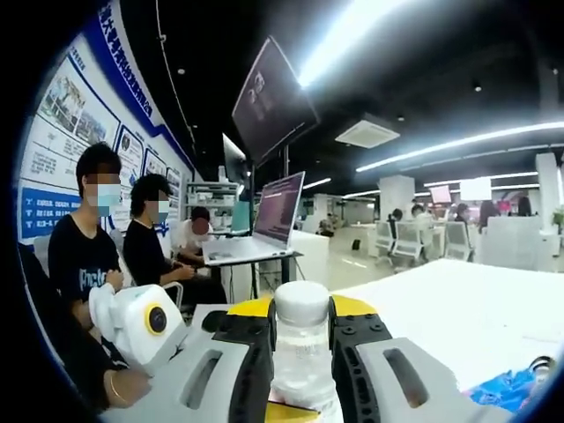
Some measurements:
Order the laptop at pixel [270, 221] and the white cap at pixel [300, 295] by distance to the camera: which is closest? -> white cap
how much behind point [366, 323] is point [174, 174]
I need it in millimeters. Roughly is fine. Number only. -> 3035
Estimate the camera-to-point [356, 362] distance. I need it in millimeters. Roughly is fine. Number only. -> 48
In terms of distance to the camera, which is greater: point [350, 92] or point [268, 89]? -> point [350, 92]
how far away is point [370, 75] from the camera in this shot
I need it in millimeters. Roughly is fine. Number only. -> 1753
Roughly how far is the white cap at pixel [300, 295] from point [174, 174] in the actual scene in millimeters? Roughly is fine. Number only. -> 4047
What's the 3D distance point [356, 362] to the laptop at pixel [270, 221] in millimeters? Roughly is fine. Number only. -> 645
